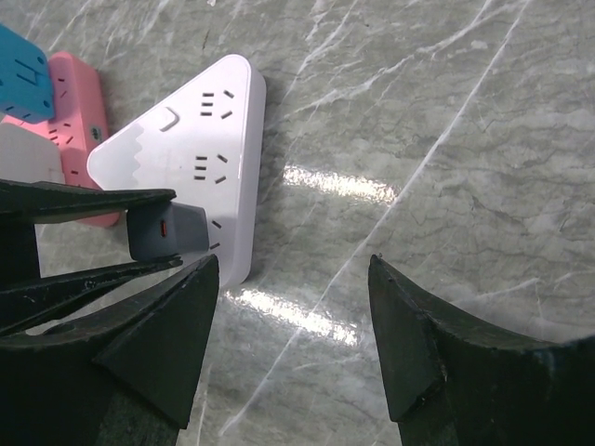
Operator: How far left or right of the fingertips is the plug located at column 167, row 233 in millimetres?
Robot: Left 63 millimeters
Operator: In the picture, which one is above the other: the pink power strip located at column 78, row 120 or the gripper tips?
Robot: The pink power strip located at column 78, row 120
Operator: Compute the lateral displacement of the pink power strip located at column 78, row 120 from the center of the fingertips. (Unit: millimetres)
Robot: Left 177 millimeters
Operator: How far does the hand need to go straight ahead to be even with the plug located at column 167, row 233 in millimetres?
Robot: 30 millimeters
